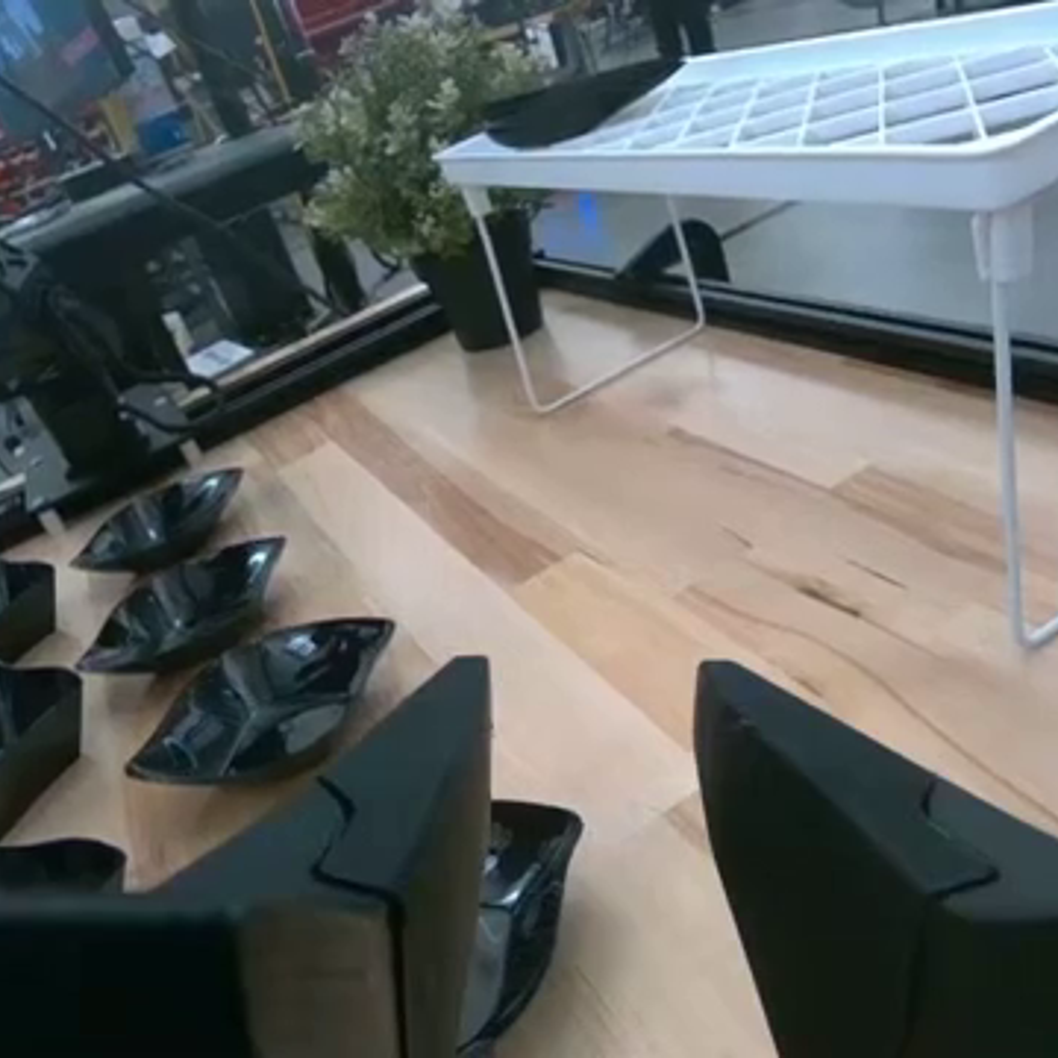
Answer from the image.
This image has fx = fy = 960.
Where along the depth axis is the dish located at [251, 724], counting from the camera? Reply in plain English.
The camera sees the dish located at [251, 724] at a depth of 35.7 cm.

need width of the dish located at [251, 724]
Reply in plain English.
In reality, the dish located at [251, 724] is 9.8 cm wide.

